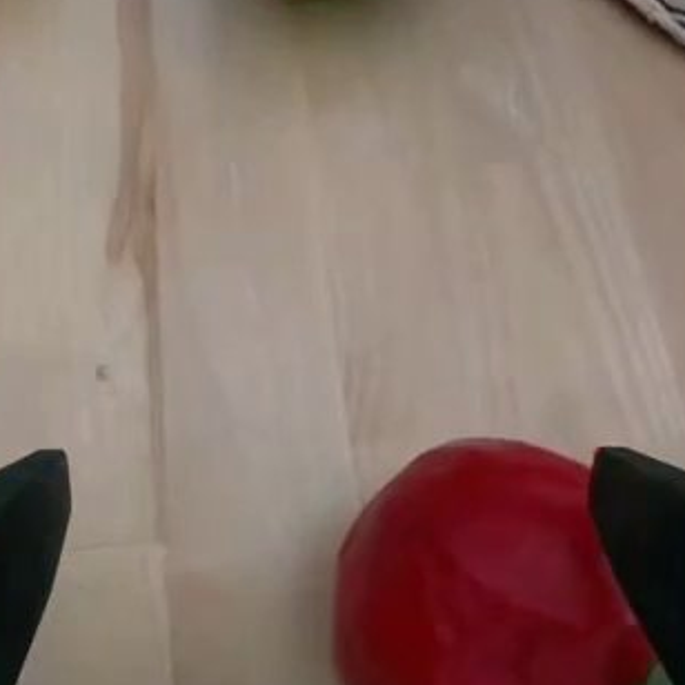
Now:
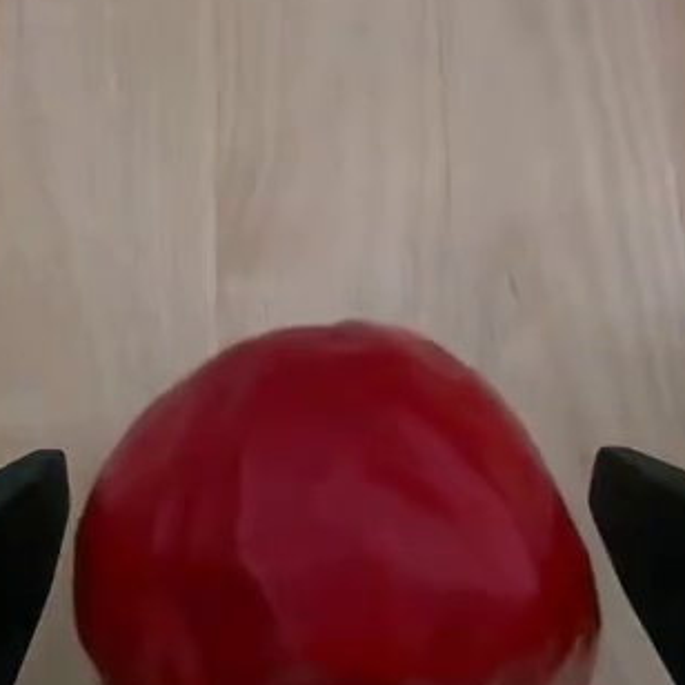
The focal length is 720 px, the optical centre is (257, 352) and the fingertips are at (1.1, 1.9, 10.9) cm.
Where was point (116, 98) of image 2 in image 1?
[258, 309]
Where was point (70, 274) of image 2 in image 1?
[236, 448]
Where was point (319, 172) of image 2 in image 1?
[417, 366]
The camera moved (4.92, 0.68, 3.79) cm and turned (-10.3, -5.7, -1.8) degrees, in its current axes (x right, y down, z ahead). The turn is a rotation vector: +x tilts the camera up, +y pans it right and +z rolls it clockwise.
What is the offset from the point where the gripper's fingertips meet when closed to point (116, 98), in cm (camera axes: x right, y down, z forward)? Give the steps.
Match in image 1: (258, 309)
Lens distortion: small
Without the rotation = (258, 309) rotated by (10.3, 5.7, 1.8) degrees = (335, 177)
Shift in x = 335 - 116 = 219 px
Pixels from centre = 335 - 257 = 78 px
Depth = (focal length * move right - pixels from centre * move ahead) / shift = (720 * 4.92 - 78 * 3.79) / 219 = (3542.4 - 295.62) / 219 = 3246.78 / 219 = 14.8 cm
Right of the camera = (x - centre x) * depth / focal length = (116 - 257) * 14.8 / 720 = -2.9 cm
Down from the camera = (y - centre y) * depth / focal length = (98 - 352) * 14.8 / 720 = -5.2 cm
From the fingertips = (right, down, depth) - fingertips = (-2.9, -5.2, 14.8) - (1.1, 1.9, 10.9) = (-4.0, -7.1, 3.9) cm
Between the fingers? no
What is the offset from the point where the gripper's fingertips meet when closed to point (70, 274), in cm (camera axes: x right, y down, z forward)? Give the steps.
Match in image 1: (236, 448)
Lens distortion: small
Without the rotation = (236, 448) rotated by (10.3, 5.7, 1.8) degrees = (307, 318)
Shift in x = 307 - 70 = 237 px
Pixels from centre = 307 - 257 = 50 px
Depth = (focal length * move right - pixels from centre * move ahead) / shift = (720 * 4.92 - 50 * 3.79) / 237 = (3542.4 - 189.5) / 237 = 3352.9 / 237 = 14.1 cm
Right of the camera = (x - centre x) * depth / focal length = (70 - 257) * 14.1 / 720 = -3.7 cm
Down from the camera = (y - centre y) * depth / focal length = (274 - 352) * 14.1 / 720 = -1.5 cm
From the fingertips = (right, down, depth) - fingertips = (-3.7, -1.5, 14.1) - (1.1, 1.9, 10.9) = (-4.8, -3.4, 3.2) cm
Between the fingers? no
